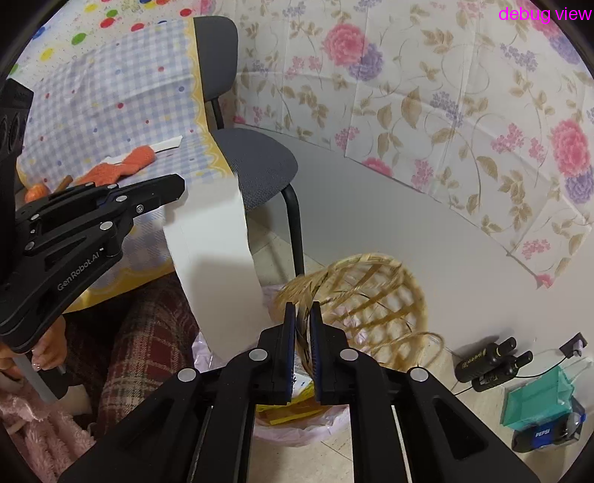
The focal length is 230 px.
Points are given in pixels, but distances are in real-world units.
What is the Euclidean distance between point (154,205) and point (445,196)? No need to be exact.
49 cm
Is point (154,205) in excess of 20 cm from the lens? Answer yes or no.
no
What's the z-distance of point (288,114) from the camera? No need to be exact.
54 cm
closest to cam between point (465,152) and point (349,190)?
point (465,152)
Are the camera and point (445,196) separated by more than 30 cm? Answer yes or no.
yes
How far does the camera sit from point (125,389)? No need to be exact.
19 cm
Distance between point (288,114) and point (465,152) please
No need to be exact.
45 cm
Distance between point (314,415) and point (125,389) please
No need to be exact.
34 cm
